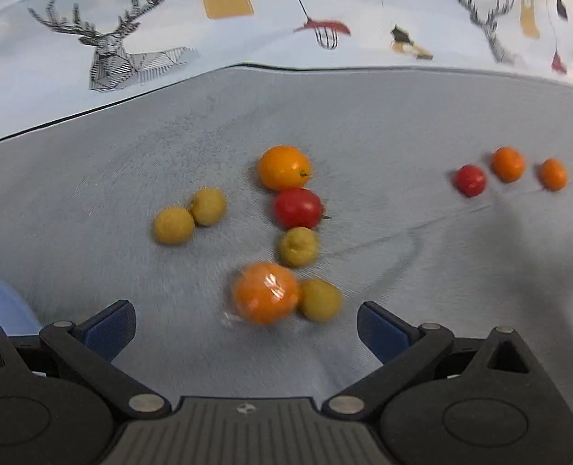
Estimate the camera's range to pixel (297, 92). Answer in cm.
31.3

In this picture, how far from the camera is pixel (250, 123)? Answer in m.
0.287

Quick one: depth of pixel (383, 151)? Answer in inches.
11.6

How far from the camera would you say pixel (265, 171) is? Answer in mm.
245

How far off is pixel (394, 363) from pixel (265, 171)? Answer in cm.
18.9

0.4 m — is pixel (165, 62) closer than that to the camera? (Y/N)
Y

